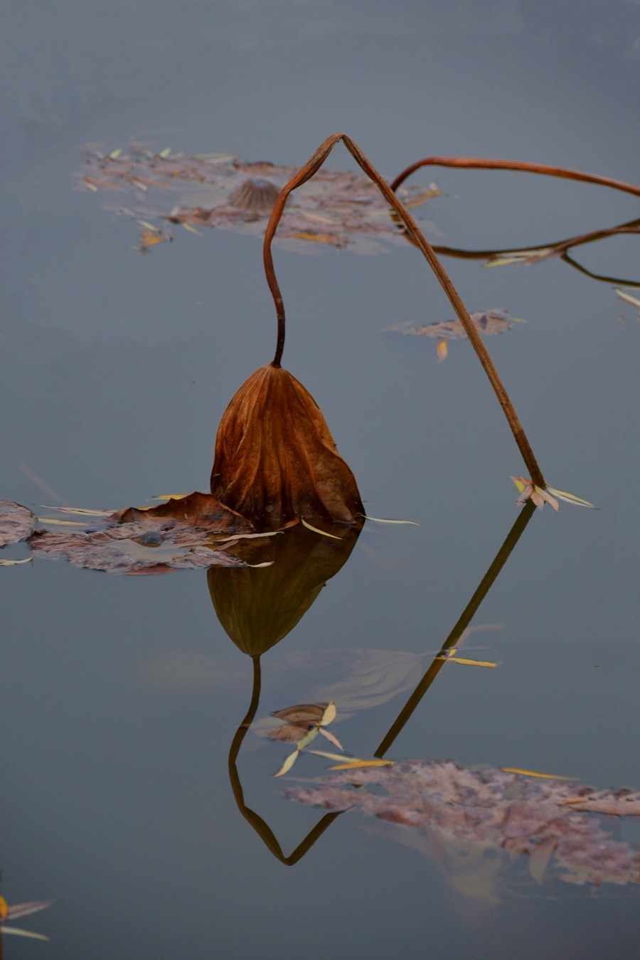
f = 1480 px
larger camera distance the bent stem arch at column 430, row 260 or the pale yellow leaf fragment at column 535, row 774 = The bent stem arch.
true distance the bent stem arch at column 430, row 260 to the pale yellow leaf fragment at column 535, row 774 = 0.78 meters.
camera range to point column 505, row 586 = 1.92 meters.
